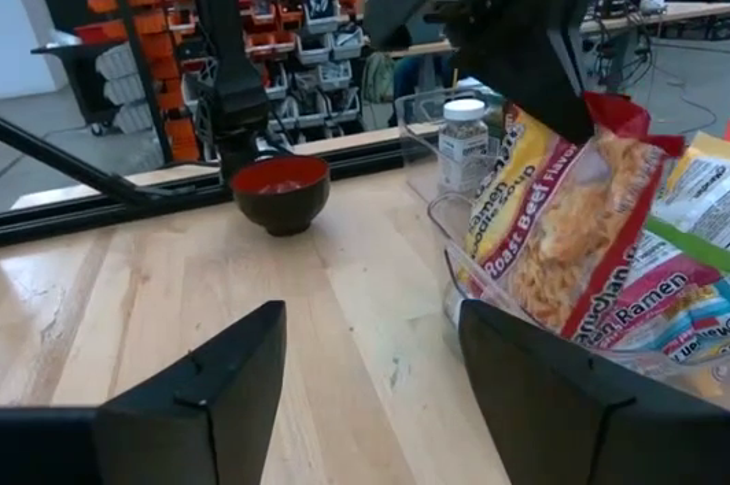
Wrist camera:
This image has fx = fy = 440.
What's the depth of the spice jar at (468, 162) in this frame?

492 millimetres

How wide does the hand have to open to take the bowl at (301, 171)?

103 millimetres

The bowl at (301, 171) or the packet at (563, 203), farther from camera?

the bowl

